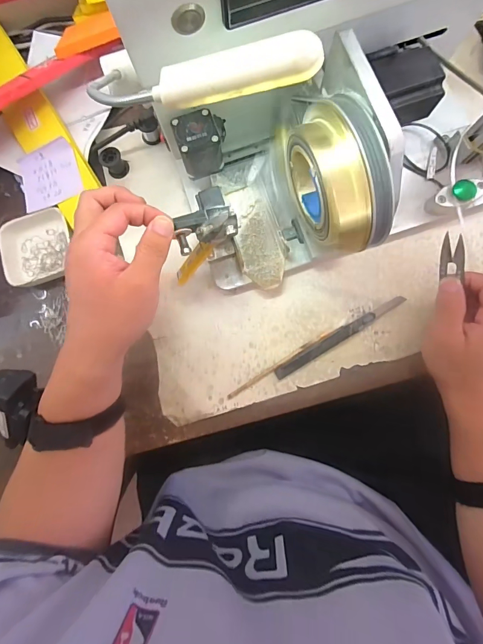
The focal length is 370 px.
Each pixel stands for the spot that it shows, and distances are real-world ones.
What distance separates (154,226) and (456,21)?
1.218 ft

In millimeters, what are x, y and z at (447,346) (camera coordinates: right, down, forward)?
(195, 18, 366)

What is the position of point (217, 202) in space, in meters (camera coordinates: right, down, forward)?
(-0.022, -0.108, 0.311)

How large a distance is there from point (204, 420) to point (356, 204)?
0.286 metres

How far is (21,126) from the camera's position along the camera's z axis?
41.7cm

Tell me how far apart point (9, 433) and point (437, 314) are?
0.414 m

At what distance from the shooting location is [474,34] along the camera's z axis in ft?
1.431

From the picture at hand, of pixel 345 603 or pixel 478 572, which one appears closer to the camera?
pixel 345 603

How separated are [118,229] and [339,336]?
265 mm

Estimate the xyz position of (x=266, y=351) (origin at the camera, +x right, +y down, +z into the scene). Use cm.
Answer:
(2.8, 2.8, 42.9)

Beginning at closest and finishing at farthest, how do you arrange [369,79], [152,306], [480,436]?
[369,79] → [152,306] → [480,436]

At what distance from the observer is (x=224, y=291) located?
0.430 m

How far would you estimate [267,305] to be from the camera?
0.430m

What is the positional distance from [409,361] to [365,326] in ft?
0.193

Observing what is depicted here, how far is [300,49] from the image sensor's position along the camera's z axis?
0.505 ft

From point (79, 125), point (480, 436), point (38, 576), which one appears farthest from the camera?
point (79, 125)

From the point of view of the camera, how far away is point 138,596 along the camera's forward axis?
308 millimetres

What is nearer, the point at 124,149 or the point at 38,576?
the point at 38,576

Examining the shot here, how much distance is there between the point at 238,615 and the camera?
29.9 cm

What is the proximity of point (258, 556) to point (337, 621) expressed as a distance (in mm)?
102

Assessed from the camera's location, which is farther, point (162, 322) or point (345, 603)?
point (162, 322)

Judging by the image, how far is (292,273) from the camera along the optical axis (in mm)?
414

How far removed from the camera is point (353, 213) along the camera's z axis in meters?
0.246
